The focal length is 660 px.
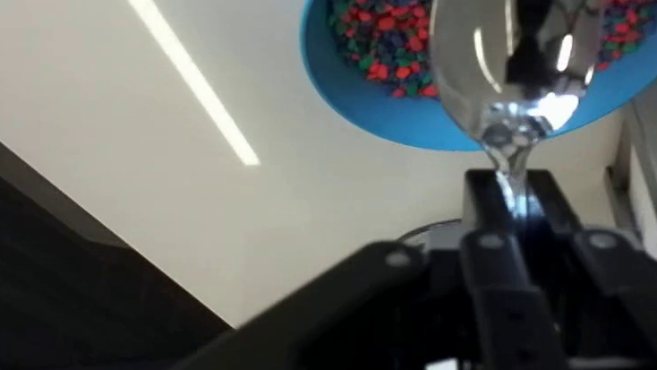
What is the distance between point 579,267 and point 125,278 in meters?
3.245

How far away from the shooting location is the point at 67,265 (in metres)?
3.053

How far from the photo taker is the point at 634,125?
39.5 centimetres

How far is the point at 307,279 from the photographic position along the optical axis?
0.708 meters

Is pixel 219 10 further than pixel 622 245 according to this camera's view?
Yes

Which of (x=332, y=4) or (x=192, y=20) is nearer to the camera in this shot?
(x=332, y=4)

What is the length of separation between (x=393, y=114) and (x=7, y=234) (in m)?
2.798

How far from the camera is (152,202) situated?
557 mm

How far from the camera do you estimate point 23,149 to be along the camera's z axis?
19.15 inches

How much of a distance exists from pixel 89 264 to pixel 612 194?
9.469ft

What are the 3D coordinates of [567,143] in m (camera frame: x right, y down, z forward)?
(0.179, -0.031, 0.477)

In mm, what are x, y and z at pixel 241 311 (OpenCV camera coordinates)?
(-101, 147, 791)

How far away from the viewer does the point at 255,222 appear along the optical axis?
58.9cm

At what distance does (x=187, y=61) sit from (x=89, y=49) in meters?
0.054

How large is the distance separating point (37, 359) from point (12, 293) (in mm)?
917

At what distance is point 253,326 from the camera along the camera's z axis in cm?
10.3

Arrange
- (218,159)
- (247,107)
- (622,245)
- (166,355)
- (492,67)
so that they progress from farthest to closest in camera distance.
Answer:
(166,355)
(218,159)
(247,107)
(492,67)
(622,245)

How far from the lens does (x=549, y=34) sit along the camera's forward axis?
143 millimetres

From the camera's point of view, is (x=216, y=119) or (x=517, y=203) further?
(x=216, y=119)

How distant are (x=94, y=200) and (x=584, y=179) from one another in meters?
0.400

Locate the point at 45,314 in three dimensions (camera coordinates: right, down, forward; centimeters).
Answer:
(-140.7, 64.0, 347.2)

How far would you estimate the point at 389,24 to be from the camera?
31.9 centimetres

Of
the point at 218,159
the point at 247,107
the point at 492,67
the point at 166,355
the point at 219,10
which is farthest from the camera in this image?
the point at 166,355
